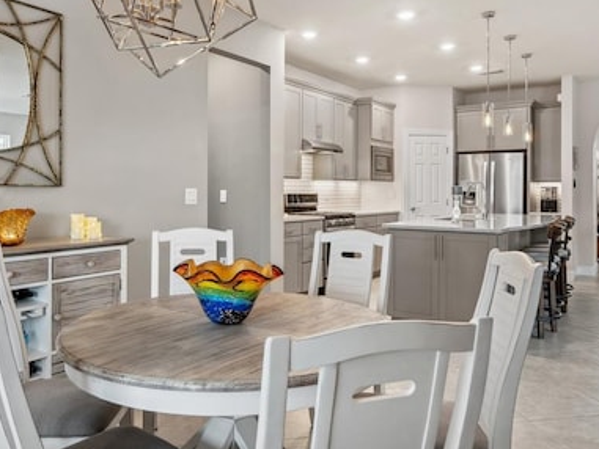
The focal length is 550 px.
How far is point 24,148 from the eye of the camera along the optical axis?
3116 mm

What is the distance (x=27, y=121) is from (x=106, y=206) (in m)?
0.75

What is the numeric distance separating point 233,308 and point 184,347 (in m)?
0.26

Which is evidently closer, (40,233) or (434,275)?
(40,233)

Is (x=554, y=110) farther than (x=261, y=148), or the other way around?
(x=554, y=110)

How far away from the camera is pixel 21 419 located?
43.2 inches

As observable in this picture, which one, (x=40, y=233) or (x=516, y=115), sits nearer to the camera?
(x=40, y=233)

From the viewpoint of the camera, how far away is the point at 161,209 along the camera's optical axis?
4.02 m

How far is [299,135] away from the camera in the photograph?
21.6 feet

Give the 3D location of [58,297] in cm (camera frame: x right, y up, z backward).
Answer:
(-129, -39, -289)

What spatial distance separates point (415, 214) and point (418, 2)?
13.9ft

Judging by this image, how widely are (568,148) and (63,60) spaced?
6.90 metres

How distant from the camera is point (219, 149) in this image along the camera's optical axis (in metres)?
5.67

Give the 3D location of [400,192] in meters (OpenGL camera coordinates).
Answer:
(1.52, 0.50, -8.37)

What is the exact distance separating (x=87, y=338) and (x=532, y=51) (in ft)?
20.4

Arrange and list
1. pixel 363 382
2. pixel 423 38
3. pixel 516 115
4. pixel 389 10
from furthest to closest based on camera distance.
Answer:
1. pixel 516 115
2. pixel 423 38
3. pixel 389 10
4. pixel 363 382

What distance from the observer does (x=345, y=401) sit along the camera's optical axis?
39.1 inches

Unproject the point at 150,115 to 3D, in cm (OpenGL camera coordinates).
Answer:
(-110, 80, -391)

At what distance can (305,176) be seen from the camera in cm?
731

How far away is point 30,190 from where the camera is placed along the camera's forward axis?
10.4 feet

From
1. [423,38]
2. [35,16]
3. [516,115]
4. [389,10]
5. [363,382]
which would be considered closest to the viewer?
[363,382]

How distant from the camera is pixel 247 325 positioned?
1816 millimetres

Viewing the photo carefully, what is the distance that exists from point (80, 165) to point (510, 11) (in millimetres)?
3952
